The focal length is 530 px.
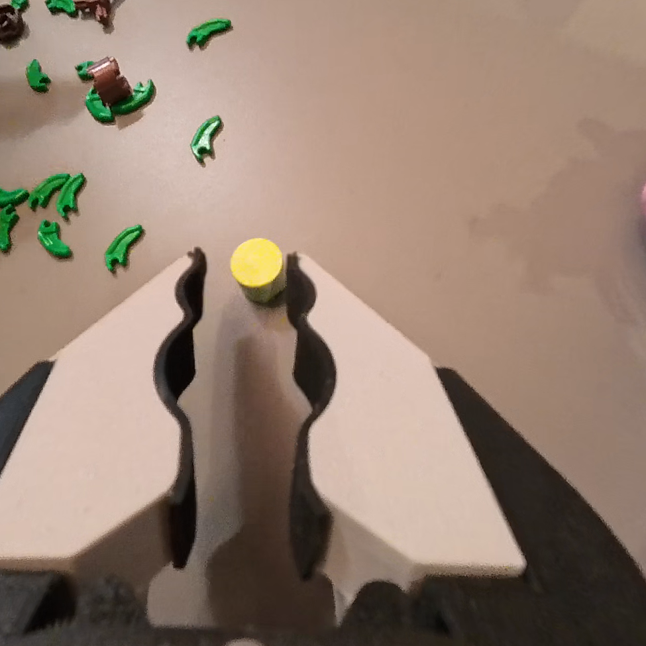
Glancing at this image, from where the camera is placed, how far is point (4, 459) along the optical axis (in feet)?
0.230

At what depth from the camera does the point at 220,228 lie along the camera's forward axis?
0.585ft

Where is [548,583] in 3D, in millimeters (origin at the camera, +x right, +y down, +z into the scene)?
(25, 30, 67)

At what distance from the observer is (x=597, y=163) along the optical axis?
6.78 inches

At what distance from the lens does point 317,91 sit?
19.3 cm

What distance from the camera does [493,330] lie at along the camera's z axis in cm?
15.8

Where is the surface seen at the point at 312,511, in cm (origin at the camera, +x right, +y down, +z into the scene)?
(-0.3, 2.6, 7.6)

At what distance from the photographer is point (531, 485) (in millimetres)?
78

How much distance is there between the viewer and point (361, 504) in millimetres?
72

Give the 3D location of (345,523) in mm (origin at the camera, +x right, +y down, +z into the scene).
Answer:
(2, 25, 70)

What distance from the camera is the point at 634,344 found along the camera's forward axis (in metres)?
0.154

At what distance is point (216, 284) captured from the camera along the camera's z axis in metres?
0.172
